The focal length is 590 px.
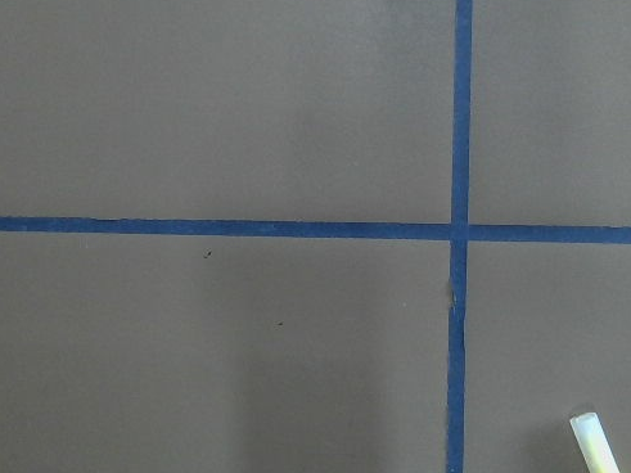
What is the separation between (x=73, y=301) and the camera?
15.94 inches

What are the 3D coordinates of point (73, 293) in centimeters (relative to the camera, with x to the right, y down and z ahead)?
(-16.0, 3.8, 40.5)

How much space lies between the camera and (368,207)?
372 millimetres

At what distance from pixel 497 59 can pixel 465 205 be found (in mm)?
93

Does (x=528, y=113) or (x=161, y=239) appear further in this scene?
(x=161, y=239)

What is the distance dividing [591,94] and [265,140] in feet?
0.670

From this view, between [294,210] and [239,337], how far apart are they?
3.49 inches

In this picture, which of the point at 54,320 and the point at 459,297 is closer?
the point at 459,297

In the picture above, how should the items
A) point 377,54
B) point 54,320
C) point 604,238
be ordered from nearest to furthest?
point 604,238
point 377,54
point 54,320

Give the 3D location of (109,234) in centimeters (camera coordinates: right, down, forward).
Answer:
(-13.6, -0.1, 40.2)

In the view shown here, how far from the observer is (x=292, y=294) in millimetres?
379

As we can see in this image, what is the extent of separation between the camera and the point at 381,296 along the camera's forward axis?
36.9 centimetres

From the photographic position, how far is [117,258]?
0.401 m

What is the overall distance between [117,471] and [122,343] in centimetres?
8.2

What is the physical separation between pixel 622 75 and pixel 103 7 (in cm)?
34.0

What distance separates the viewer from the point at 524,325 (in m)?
0.353

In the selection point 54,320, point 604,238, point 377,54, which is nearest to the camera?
point 604,238

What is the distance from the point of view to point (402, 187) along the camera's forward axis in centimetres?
36.9

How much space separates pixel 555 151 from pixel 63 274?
1.075 feet

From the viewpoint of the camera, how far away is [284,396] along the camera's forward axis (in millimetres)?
377

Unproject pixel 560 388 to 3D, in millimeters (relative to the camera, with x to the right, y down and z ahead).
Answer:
(146, 91, 348)

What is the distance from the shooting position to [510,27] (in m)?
0.361
